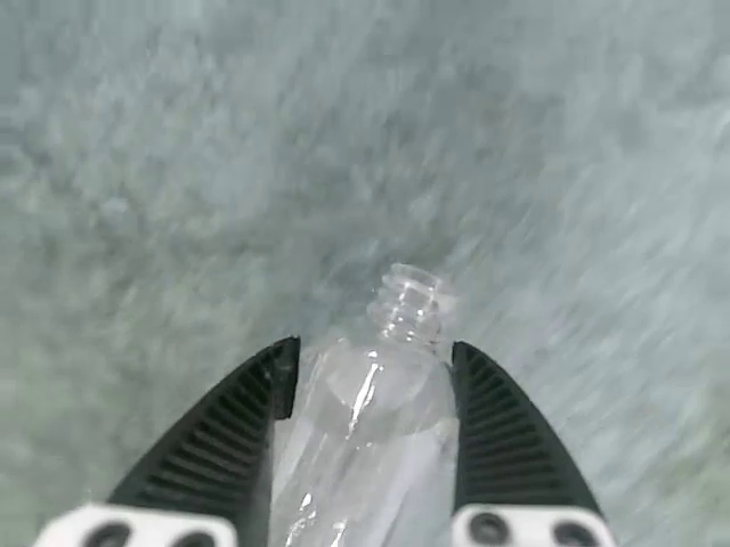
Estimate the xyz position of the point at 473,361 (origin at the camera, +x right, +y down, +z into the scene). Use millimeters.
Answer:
(23, 21, 122)

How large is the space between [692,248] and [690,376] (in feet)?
0.153

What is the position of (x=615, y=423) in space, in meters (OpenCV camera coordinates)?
(0.085, 0.053, 0.183)

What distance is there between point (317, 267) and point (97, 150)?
0.067 m

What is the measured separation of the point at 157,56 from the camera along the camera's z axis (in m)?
0.139

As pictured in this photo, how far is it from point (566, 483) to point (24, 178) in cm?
14.8

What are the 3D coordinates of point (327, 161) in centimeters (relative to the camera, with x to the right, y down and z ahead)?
(-1.4, -3.3, 15.1)

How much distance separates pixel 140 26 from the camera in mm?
137

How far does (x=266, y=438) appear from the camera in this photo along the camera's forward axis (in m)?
0.097

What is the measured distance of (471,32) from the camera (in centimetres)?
15.3

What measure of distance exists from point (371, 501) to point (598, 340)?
0.305ft

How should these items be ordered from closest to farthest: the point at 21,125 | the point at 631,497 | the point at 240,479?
the point at 240,479
the point at 21,125
the point at 631,497

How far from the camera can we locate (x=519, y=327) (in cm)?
17.1

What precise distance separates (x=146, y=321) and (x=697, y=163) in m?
0.183

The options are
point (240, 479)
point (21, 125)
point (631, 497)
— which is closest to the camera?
point (240, 479)

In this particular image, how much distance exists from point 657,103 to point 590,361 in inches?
3.47

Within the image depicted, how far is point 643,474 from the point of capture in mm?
189

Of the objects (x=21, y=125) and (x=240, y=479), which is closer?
(x=240, y=479)

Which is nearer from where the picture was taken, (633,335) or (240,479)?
(240,479)

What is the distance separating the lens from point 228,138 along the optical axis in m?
0.145

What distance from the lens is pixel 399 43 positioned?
150 millimetres

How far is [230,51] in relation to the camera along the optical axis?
142mm

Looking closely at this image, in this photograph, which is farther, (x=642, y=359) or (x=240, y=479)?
(x=642, y=359)
